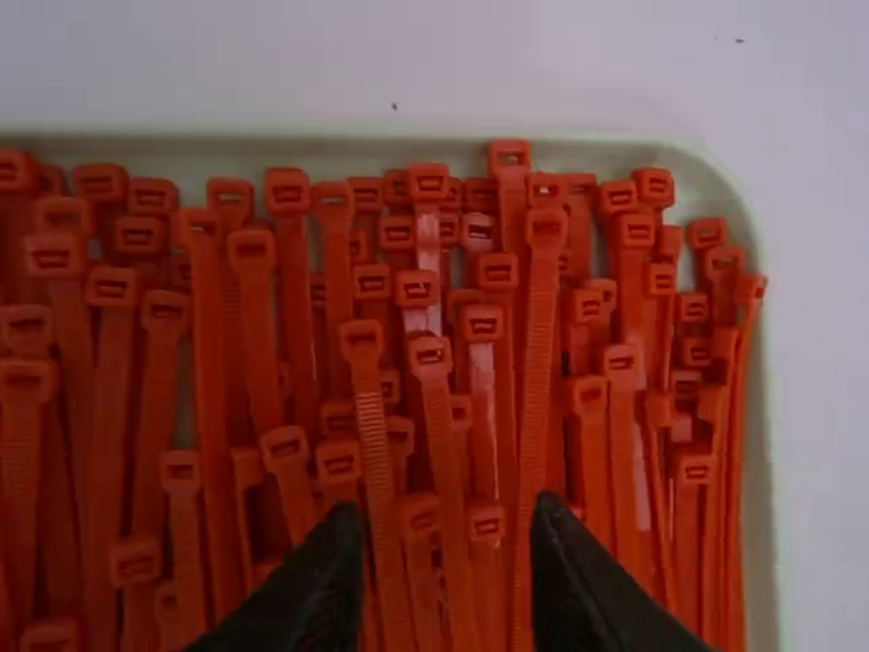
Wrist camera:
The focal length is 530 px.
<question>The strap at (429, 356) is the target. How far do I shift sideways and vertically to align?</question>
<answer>0.4 cm left, then 1.6 cm up.</answer>
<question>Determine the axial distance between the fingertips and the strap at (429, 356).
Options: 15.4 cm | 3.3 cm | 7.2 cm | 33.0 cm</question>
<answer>3.3 cm</answer>
